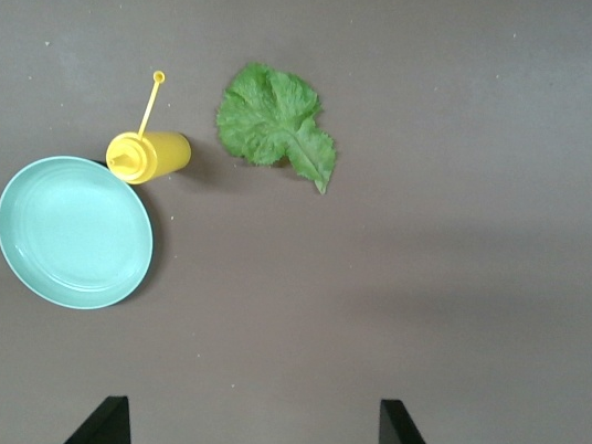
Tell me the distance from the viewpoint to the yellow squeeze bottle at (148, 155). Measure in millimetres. 396
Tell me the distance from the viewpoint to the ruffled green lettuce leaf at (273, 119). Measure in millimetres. 510
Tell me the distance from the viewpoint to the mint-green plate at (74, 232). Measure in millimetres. 555
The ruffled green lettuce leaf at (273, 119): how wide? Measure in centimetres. 14.4
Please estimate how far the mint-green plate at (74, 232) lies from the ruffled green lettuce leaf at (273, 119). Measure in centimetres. 29.6
